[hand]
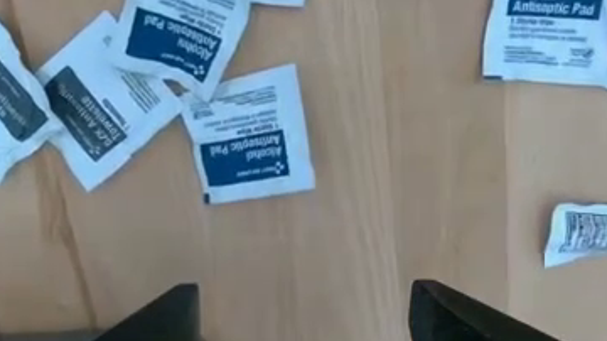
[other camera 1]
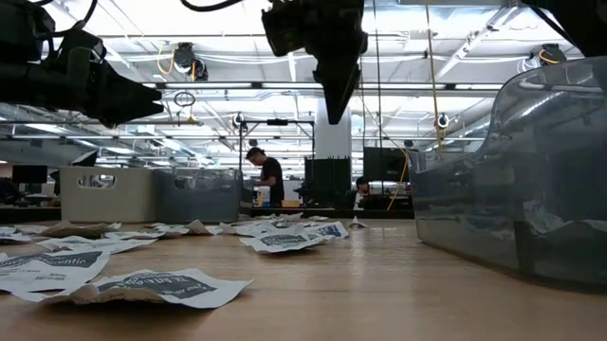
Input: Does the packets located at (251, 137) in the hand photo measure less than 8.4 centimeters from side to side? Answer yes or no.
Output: yes
